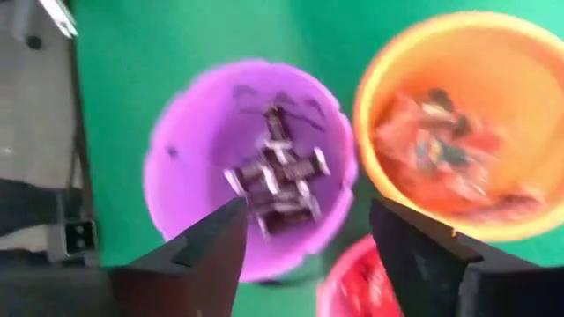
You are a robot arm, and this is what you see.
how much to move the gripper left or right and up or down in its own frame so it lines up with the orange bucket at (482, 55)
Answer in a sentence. The in-plane displacement from the gripper axis to the orange bucket at (482, 55) amounts to 153mm to the right and 54mm up.
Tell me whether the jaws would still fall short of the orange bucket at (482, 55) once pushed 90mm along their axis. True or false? True.
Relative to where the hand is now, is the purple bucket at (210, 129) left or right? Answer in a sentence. The lateral correction needed for the purple bucket at (210, 129) is to the left.
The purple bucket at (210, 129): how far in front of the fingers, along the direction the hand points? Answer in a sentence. Along where the gripper points, the separation between its tips and the purple bucket at (210, 129) is 191mm.
